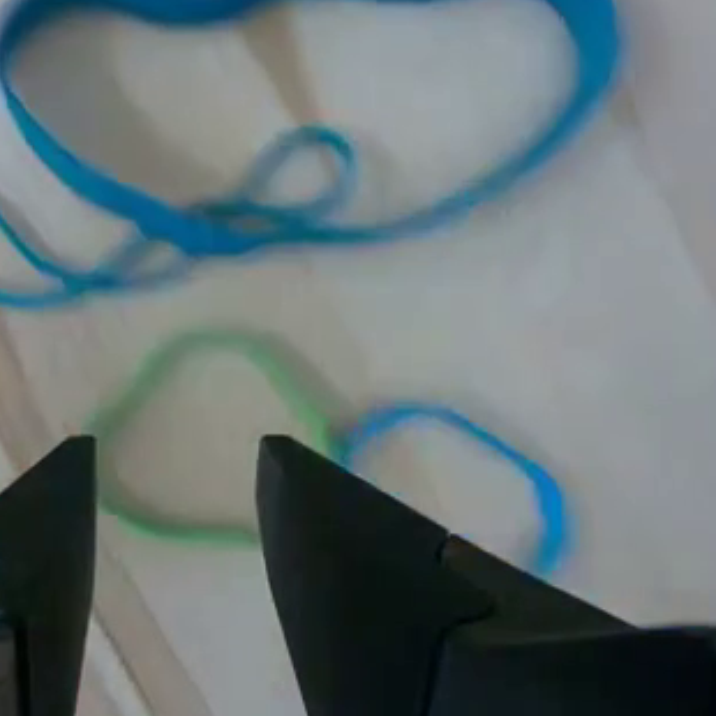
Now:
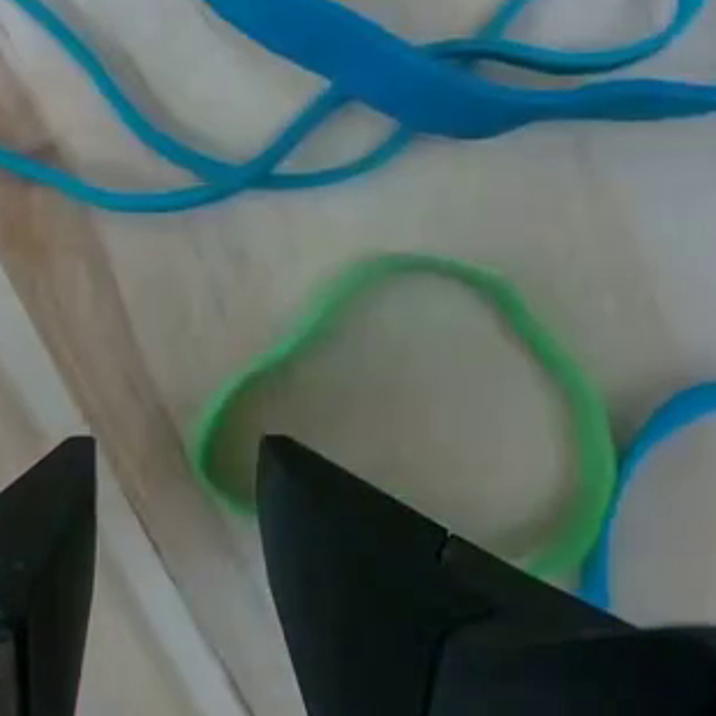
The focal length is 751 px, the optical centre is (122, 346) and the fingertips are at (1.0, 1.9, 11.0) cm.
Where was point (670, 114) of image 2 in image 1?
[343, 239]
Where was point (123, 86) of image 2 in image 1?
[18, 232]
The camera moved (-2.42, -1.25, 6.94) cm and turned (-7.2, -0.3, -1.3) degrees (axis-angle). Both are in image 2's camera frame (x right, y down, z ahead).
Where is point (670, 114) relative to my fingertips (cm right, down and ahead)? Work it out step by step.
Match in image 1: (343, 239)
Lens distortion: small
Corrected for the turn = (343, 239) rotated by (7.2, 0.3, 1.3) degrees = (357, 145)
Parallax in x = 357 - 670 = -313 px
Pixels from centre = 357 - 122 = 235 px
Depth = (focal length * move right - pixels from centre * move ahead) / parallax = (751 * (-2.42) - 235 * 6.94) / (-313) = (-1817.42 - 1630.9) / (-313) = -3448.32 / (-313) = 11.0 cm
Right of the camera ~ 8.2 cm
Down from the camera ~ -3.5 cm
Offset = (right, down, depth) - fingertips = (8.2, -3.5, 11.0) - (1.0, 1.9, 11.0) = (7.2, -5.4, 0.0) cm
Is that point where the fingertips would close? no
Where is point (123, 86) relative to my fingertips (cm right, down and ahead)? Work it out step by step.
Match in image 1: (18, 232)
Lens distortion: small
Corrected for the turn = (18, 232) rotated by (7.2, 0.3, 1.3) degrees = (23, 131)
Parallax in x = 23 - 123 = -100 px
Pixels from centre = 23 - 122 = -99 px
Depth = (focal length * move right - pixels from centre * move ahead) / parallax = (751 * (-2.42) - (-99) * 6.94) / (-100) = (-1817.42 - (-687.06)) / (-100) = -1130.36 / (-100) = 11.3 cm
Right of the camera = (x - centre x) * depth / focal length = (123 - 122) * 11.3 / 751 = 0.0 cm
Down from the camera = (y - centre y) * depth / focal length = (86 - 346) * 11.3 / 751 = -3.9 cm
Offset = (right, down, depth) - fingertips = (0.0, -3.9, 11.3) - (1.0, 1.9, 11.0) = (-1.0, -5.8, 0.3) cm
Is that point where the fingertips would close? no
